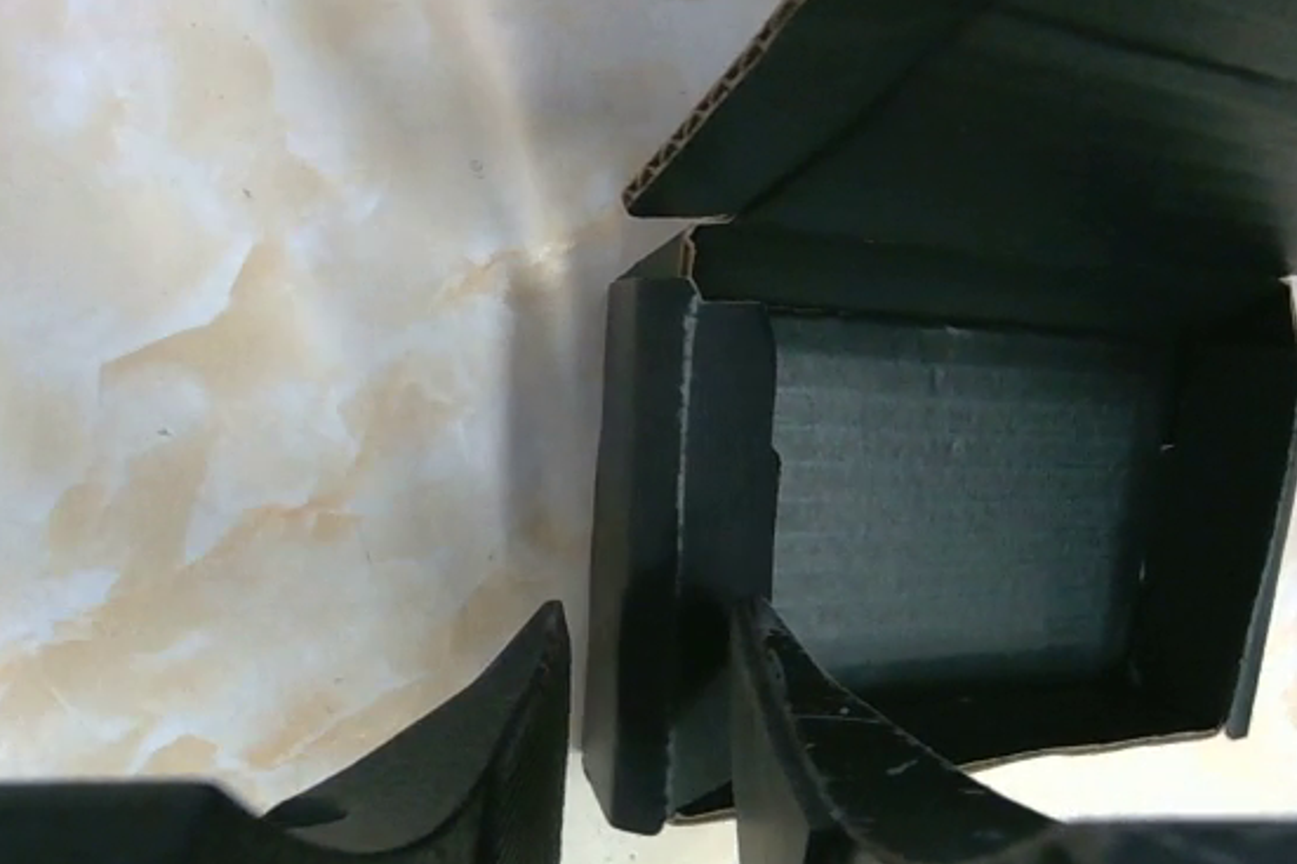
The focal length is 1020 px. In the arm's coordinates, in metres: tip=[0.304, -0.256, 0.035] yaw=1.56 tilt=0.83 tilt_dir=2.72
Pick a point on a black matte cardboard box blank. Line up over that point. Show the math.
Black matte cardboard box blank: at (1051, 130)
Going straight down, the gripper lands at: (654, 621)
Offset right in the picture ~ 0.037 m
Offset up in the picture ~ 0.066 m
Picture right, in the arm's axes = (cos(yaw), sin(yaw)) = (cos(1.56), sin(1.56)) = (0.011, 1.000)
Picture up, in the arm's axes = (-sin(yaw), cos(yaw)) = (-1.000, 0.011)
Move = offset right * picture right + offset up * picture up = 0.037 * (0.011, 1.000) + 0.066 * (-1.000, 0.011) = (-0.066, 0.038) m
Goal = tip + move = (0.304, -0.256) + (-0.066, 0.038) = (0.238, -0.218) m
Length of the move = sqrt((-0.066)**2 + 0.038**2) = 0.076 m
Already lined up (within 0.02 m)? 0.076 >= 0.02, so no
